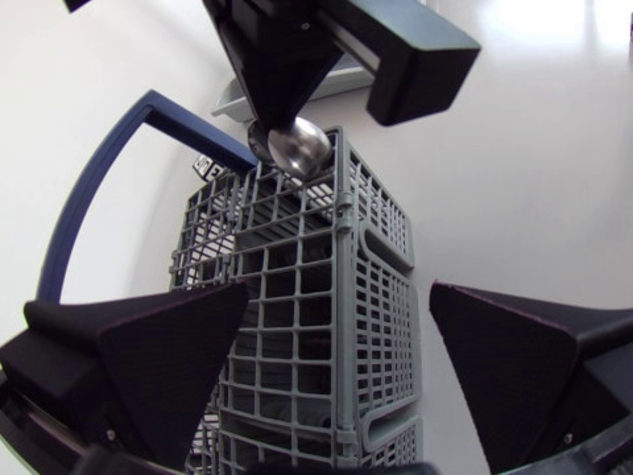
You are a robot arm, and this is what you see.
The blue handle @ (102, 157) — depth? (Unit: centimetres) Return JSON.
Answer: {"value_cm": 10.1}
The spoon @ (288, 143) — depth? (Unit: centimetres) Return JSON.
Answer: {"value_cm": 14.1}
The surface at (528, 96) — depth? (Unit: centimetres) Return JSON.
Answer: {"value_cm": 20.7}
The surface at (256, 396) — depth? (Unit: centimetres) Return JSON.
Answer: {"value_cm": 12.4}
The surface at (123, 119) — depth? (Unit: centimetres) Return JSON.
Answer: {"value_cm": 11.1}
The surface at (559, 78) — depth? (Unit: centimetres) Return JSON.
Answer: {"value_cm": 18.9}
